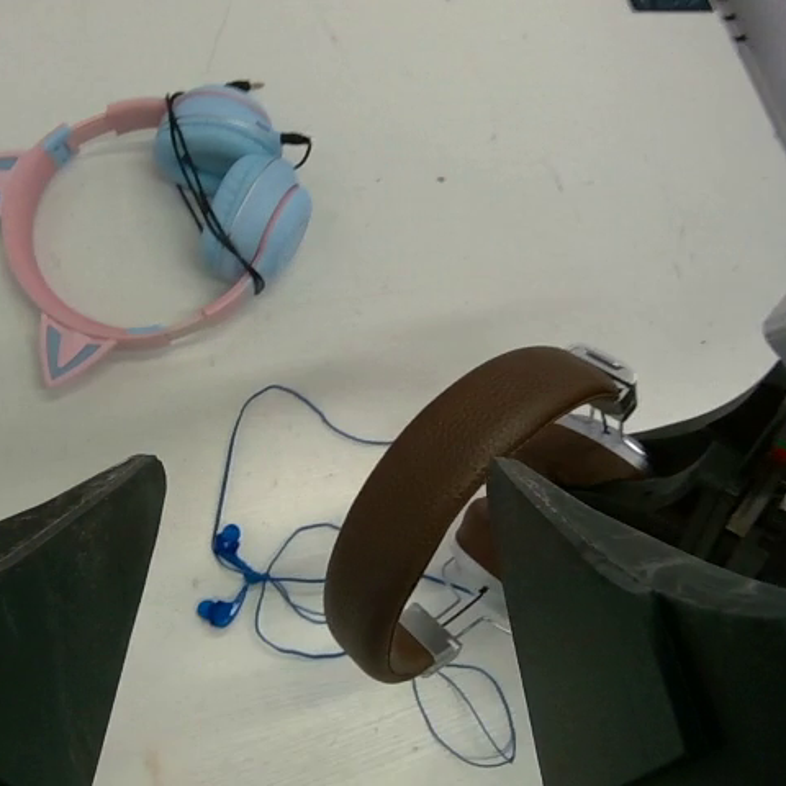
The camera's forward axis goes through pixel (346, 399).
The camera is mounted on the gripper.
Query: pos of the headphones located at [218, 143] relative to cam, x forward, y right, z down, in m
Result: 0.423, -0.084, -0.169
Query: Output the position of the dark brown grained headband minus the position of the fingertips, along camera axes x forward, y right, z down, in m.
Result: 0.068, 0.053, -0.011
